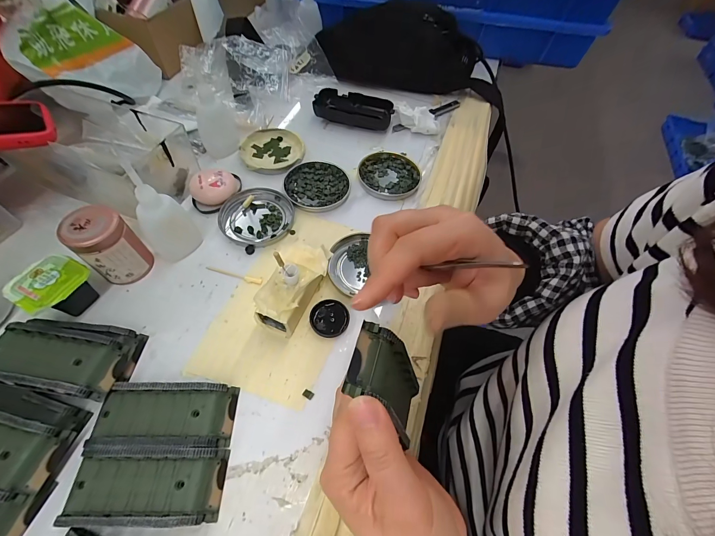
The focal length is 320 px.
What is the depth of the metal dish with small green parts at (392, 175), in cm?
40.4
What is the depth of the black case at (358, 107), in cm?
45.5
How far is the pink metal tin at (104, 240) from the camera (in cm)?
28.8
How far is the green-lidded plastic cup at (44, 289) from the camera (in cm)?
27.5
